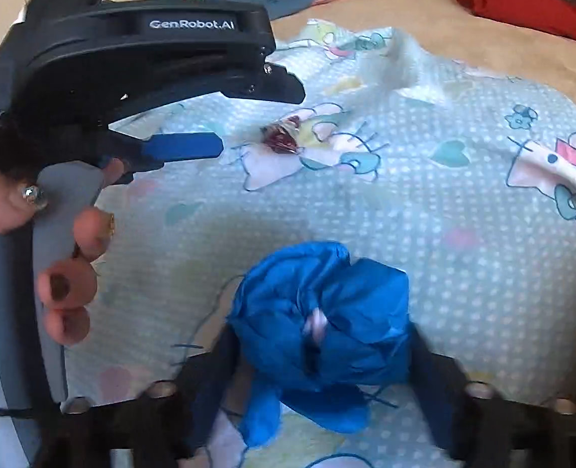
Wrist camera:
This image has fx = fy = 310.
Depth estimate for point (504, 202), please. 13.0 cm
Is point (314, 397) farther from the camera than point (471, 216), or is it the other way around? point (471, 216)
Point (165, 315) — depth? 15.1 cm
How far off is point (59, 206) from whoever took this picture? 8.8 cm
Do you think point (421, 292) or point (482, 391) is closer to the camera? point (482, 391)
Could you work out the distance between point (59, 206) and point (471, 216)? 17.7 cm
